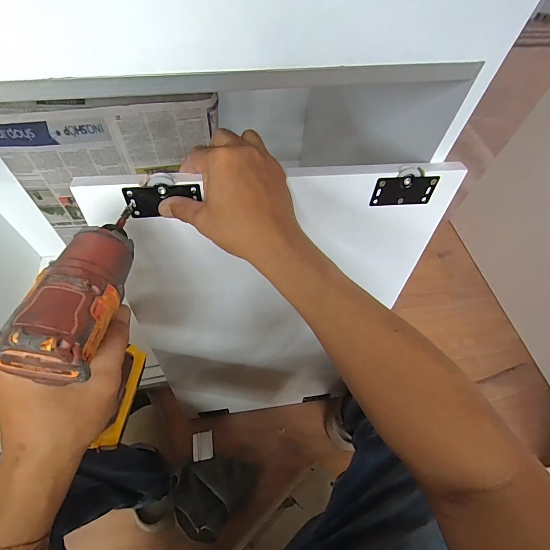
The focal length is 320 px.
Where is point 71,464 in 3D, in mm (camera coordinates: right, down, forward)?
(-154, 144, 242)

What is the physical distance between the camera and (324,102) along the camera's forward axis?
2.043 feet

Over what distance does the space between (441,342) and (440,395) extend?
0.883 meters

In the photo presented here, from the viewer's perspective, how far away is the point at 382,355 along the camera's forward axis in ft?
0.812

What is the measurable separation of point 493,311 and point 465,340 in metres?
0.130

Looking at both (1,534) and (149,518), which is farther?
(149,518)

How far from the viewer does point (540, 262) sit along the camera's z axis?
1.072m

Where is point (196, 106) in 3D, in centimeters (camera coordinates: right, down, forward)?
(-13.3, -28.7, 54.4)

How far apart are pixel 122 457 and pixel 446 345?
93.3 centimetres

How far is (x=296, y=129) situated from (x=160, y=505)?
91.8cm

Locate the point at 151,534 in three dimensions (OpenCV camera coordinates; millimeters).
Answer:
(-258, 545, 669)

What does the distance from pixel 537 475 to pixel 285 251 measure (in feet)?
0.778

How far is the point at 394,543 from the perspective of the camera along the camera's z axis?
0.338 meters

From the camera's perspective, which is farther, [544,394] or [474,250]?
[474,250]

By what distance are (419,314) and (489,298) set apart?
0.237 m

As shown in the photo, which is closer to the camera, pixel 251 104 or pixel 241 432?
pixel 251 104

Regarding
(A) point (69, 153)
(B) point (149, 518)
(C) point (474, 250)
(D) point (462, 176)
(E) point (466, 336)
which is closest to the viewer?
(D) point (462, 176)

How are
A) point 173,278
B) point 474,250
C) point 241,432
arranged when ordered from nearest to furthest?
point 173,278
point 241,432
point 474,250

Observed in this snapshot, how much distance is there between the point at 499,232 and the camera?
47.90 inches

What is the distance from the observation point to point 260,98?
730mm

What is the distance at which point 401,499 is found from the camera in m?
0.349

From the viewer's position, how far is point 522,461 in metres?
0.221

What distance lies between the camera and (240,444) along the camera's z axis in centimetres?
79.9
